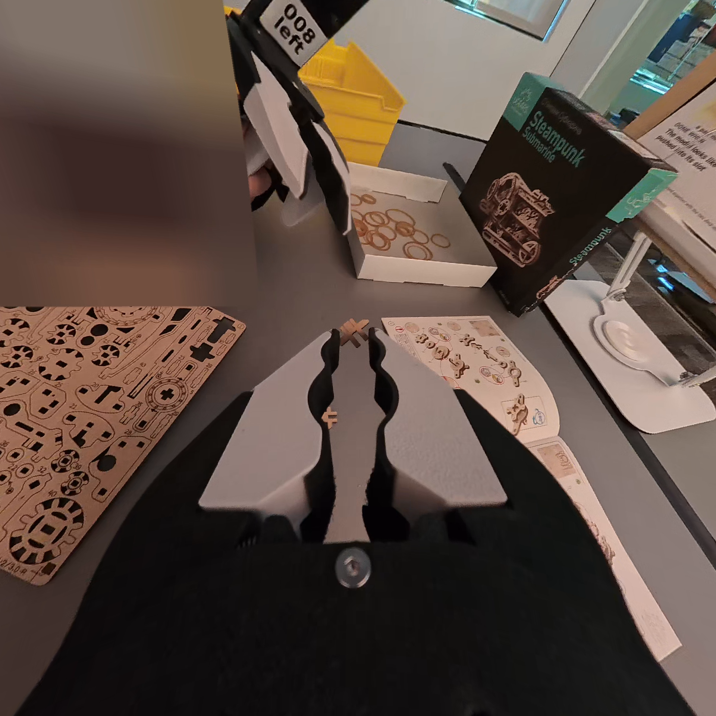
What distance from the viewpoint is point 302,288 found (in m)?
0.30

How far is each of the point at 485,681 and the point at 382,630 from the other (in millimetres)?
14

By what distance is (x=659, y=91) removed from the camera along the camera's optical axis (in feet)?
8.13

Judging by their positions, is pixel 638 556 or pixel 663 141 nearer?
pixel 638 556

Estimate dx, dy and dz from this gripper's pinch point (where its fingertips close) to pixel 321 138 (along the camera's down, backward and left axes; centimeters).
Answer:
(-13.7, -5.1, 2.3)

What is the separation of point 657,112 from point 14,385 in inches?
23.13

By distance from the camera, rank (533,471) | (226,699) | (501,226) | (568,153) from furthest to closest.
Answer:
(501,226), (568,153), (533,471), (226,699)

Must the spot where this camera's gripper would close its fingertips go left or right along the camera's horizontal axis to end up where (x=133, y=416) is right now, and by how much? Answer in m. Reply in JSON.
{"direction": "left", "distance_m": 0.143}

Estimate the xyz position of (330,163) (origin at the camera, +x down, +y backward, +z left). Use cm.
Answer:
(-12.7, -19.6, 1.8)

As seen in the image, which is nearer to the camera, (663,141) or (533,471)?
(533,471)

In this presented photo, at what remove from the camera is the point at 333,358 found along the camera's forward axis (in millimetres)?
126

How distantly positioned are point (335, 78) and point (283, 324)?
0.48 m

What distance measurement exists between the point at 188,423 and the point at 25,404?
90 millimetres

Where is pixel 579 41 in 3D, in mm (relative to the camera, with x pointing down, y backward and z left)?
(-2481, -2356, -1739)

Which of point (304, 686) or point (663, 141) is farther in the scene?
point (663, 141)

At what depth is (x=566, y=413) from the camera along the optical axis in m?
0.31

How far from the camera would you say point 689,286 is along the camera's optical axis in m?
2.11

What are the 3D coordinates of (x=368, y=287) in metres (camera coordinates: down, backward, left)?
(-0.077, -0.331, -0.011)

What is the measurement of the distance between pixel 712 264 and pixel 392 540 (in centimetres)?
33.8

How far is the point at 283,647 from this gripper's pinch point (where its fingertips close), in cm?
12.4

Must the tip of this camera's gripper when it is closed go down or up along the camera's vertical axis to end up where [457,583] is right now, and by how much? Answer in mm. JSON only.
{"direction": "down", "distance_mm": 49}

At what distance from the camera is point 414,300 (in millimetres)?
340

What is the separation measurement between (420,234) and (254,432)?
15.67 inches

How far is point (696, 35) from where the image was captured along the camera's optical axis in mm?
2216

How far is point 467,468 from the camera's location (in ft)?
0.23

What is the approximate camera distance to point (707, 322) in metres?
1.98

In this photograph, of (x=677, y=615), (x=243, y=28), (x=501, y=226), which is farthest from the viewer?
(x=501, y=226)
